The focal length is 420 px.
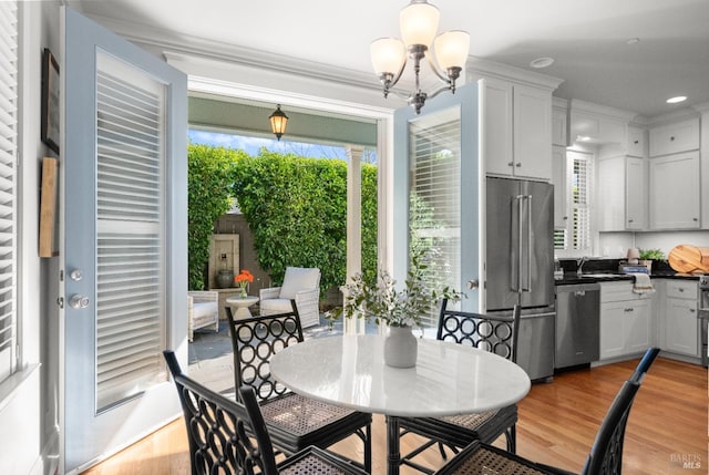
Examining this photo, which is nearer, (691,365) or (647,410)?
(647,410)

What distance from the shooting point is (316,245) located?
6.97 metres

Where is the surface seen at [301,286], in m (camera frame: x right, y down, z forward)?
(-0.77, 0.71, 6.20)

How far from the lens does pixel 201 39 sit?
3008 mm

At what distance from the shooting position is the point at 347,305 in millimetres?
1577

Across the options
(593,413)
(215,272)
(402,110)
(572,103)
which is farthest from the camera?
(215,272)

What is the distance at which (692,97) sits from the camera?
4.30m

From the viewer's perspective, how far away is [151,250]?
269 cm

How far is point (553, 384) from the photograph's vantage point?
11.8ft

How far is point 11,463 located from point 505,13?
11.1ft

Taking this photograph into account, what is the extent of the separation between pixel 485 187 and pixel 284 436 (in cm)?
223

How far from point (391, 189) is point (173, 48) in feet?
6.69

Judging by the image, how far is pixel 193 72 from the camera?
3.02 meters

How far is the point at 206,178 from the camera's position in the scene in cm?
630

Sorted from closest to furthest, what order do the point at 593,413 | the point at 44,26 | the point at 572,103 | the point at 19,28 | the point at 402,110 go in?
1. the point at 19,28
2. the point at 44,26
3. the point at 593,413
4. the point at 402,110
5. the point at 572,103

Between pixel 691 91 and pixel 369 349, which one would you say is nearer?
pixel 369 349

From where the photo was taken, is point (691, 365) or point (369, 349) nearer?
point (369, 349)

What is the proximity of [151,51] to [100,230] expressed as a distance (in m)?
1.37

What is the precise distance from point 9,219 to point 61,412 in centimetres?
99

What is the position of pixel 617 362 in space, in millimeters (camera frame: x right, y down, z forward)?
(2675, 1273, 4312)

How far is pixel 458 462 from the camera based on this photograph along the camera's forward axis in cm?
140

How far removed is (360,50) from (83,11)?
71.4 inches

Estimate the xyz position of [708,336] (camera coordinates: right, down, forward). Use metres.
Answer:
(3.32, 0.93, 3.98)
